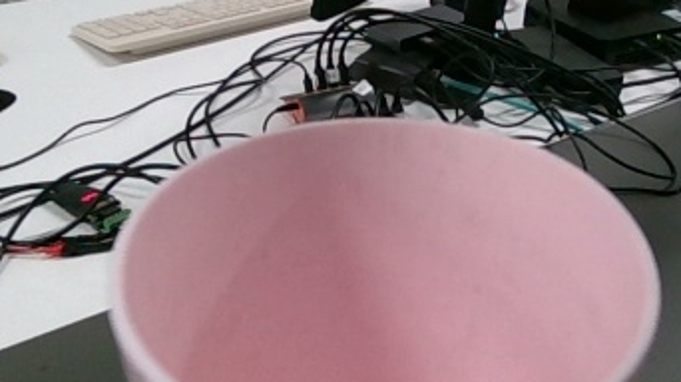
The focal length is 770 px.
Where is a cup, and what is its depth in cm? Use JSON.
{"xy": [385, 325], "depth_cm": 15.2}
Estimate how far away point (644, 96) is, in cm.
101.9
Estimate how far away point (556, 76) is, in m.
0.95
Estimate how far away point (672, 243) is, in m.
0.74
